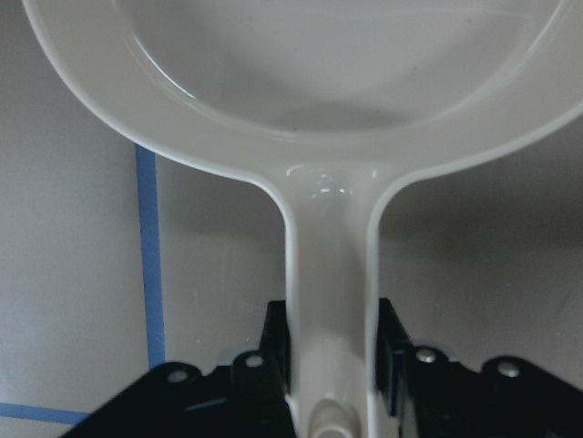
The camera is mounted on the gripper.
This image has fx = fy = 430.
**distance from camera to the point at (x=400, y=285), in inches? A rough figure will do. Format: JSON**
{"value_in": 8}

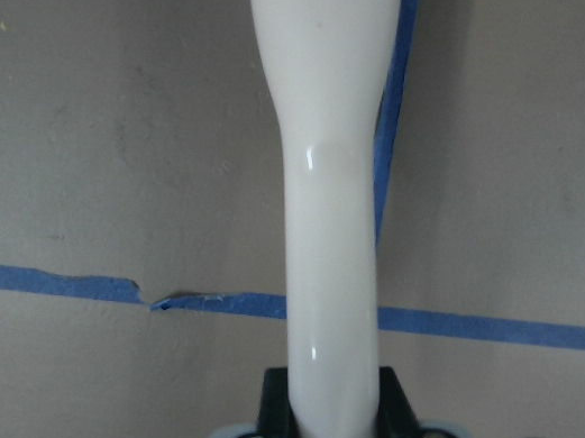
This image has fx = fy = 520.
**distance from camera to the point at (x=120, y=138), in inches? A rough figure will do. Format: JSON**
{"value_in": 7}

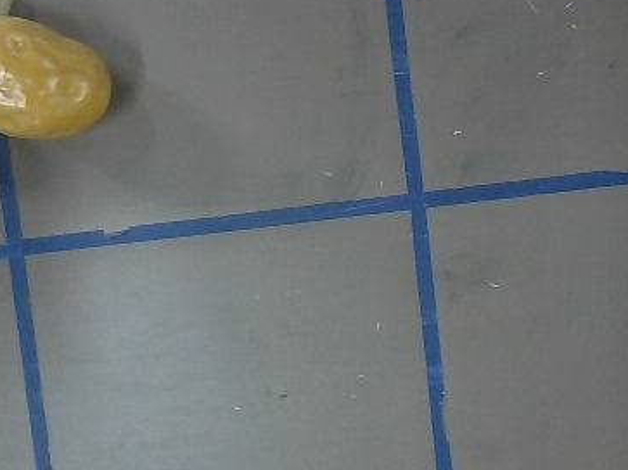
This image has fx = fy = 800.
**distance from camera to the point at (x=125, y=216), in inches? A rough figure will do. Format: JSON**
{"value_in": 19}

